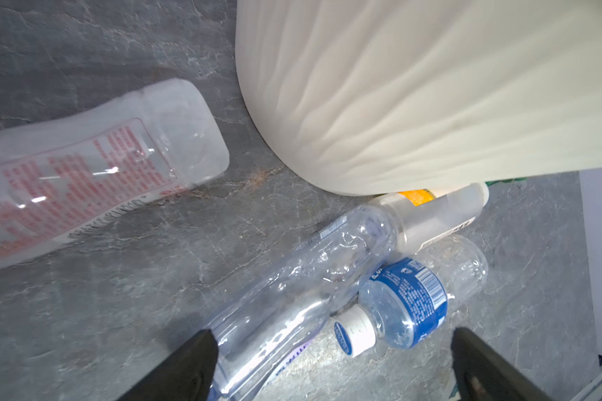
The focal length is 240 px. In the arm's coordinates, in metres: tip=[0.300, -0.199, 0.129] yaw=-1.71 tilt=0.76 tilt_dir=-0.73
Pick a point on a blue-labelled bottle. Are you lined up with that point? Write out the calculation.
Blue-labelled bottle: at (408, 297)
Where the gripper would land if lowered straight down: (280, 309)
Gap right in the picture: about 0.102 m
Gap up in the picture: about -0.002 m
Picture right, in the arm's axes = (cos(yaw), sin(yaw)) = (cos(-1.71), sin(-1.71)) = (-0.139, -0.990)
Picture up, in the arm's axes = (-sin(yaw), cos(yaw)) = (0.990, -0.139)
Move = gap right * picture right + gap up * picture up = 0.102 * (-0.139, -0.990) + (-0.002) * (0.990, -0.139) = (-0.016, -0.101) m
New position = tip + move = (0.300, -0.199) + (-0.016, -0.101) = (0.284, -0.300) m
Length of the move = sqrt((-0.016)^2 + (-0.101)^2) = 0.102 m
Lined up (within 0.02 m)? 0.102 >= 0.02, so no
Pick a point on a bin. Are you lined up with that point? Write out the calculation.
Bin: at (408, 92)
Where the gripper would land if lowered straight down: (280, 309)
Gap right in the picture: about 0.012 m
Gap up in the picture: about 0.085 m
Picture right, in the arm's axes = (cos(yaw), sin(yaw)) = (cos(-1.71), sin(-1.71)) = (-0.139, -0.990)
Picture up, in the arm's axes = (-sin(yaw), cos(yaw)) = (0.990, -0.139)
Move = gap right * picture right + gap up * picture up = 0.012 * (-0.139, -0.990) + 0.085 * (0.990, -0.139) = (0.082, -0.024) m
New position = tip + move = (0.300, -0.199) + (0.082, -0.024) = (0.382, -0.223) m
Length of the move = sqrt(0.082^2 + (-0.024)^2) = 0.085 m
Lined up (within 0.02 m)? 0.085 >= 0.02, so no
